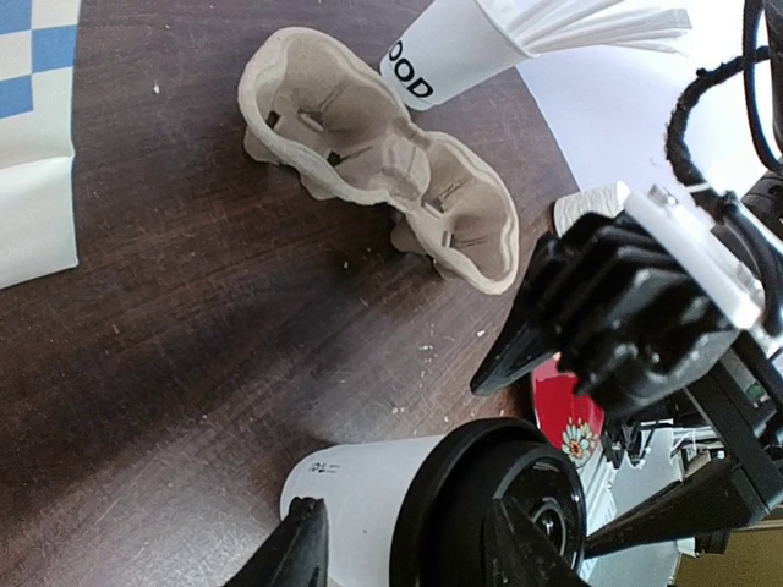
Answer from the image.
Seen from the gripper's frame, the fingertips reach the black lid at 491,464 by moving 0.9 inches to the right, 0.0 inches up and 0.7 inches forward.
